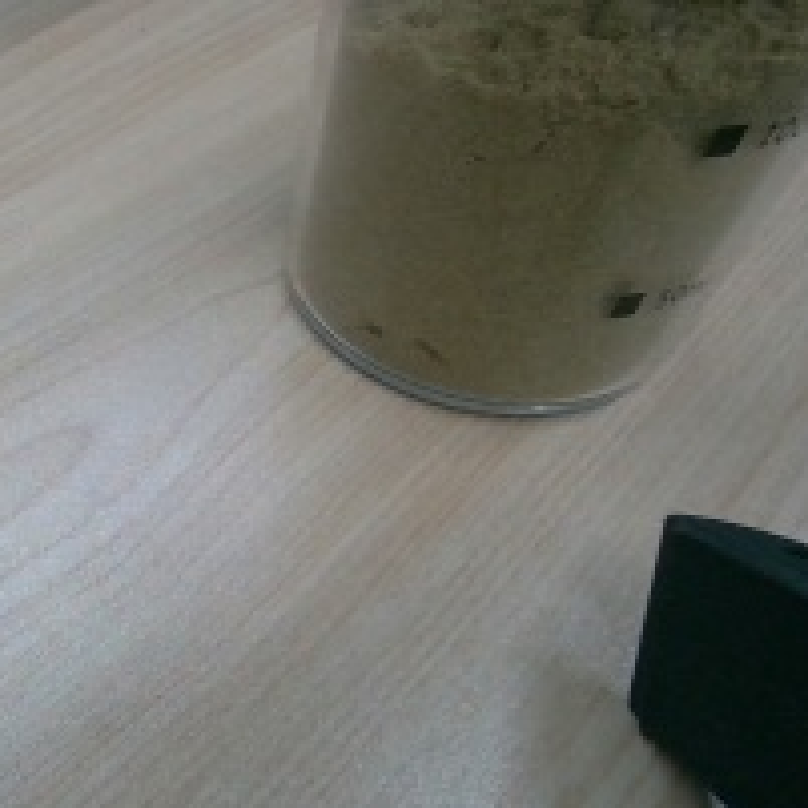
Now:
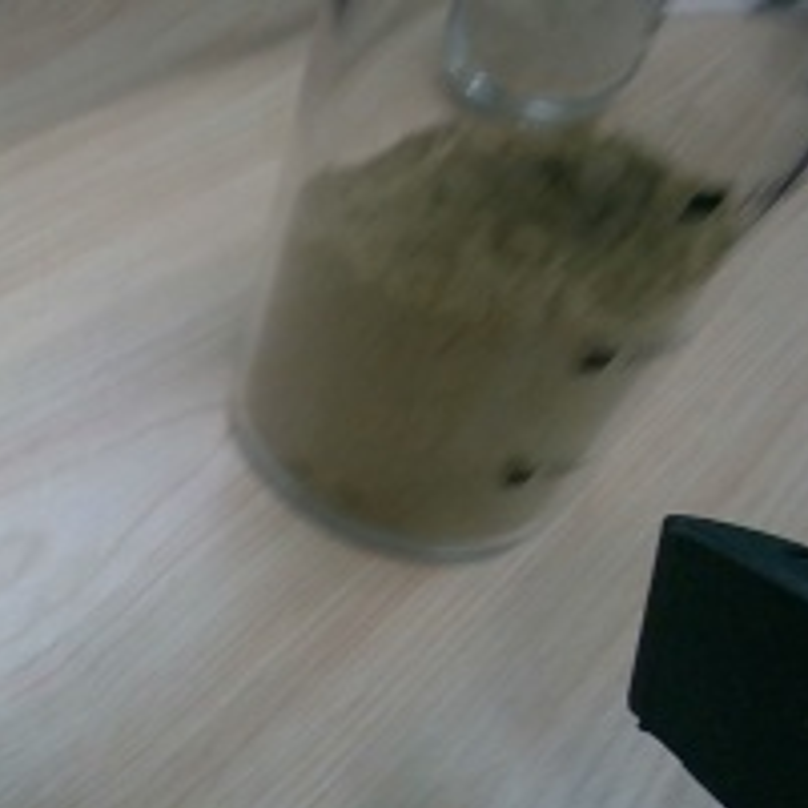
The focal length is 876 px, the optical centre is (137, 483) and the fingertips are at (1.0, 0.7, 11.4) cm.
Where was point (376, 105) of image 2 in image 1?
out of view
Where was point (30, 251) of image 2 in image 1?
[53, 141]
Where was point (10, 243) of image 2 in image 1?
[30, 135]
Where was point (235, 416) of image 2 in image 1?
[292, 287]
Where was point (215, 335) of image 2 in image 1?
[262, 207]
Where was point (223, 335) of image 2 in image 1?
[271, 205]
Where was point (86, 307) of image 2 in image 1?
[119, 191]
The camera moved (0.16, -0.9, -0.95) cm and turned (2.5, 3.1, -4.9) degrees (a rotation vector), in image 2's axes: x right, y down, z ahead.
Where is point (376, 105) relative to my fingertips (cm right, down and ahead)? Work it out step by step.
In image 1: out of view, so can't triangulate
Depth ≈ 8.1 cm
Right of the camera = (x − centre x) × depth ÷ focal length = (376 − 137) × 8.1 ÷ 876 = 2.2 cm
Down from the camera = (y − centre y) × depth ÷ focal length = (105 − 483) × 8.1 ÷ 876 = -3.5 cm
Offset = (right, down, depth) − fingertips = (2.2, -3.5, 8.1) − (1.0, 0.7, 11.4) = (1.2, -4.2, -3.3) cm
Is that point where the fingertips would close? no
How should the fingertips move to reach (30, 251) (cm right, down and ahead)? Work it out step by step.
In image 1: (53, 141)
Lens distortion: small
With the camera's turn undone = (53, 141) rotated by (-2.5, -3.1, 4.9) degrees = (34, 175)
Shift in y = 175 − 251 = -76 px
Pixels from centre = 175 − 483 = -308 px
Depth = (focal length × move down − pixels from centre × move ahead) ÷ shift = (876 × (-0.9) − (-308) × (-0.95)) ÷ (-76) = (-788.4 − 292.6) ÷ (-76) = -1081 ÷ (-76) = 14.2 cm
Right of the camera = (x − centre x) × depth ÷ focal length = (30 − 137) × 14.2 ÷ 876 = -1.7 cm
Down from the camera = (y − centre y) × depth ÷ focal length = (251 − 483) × 14.2 ÷ 876 = -3.8 cm
Offset = (right, down, depth) − fingertips = (-1.7, -3.8, 14.2) − (1.0, 0.7, 11.4) = (-2.7, -4.5, 2.8) cm
Is that point where the fingertips would close? no
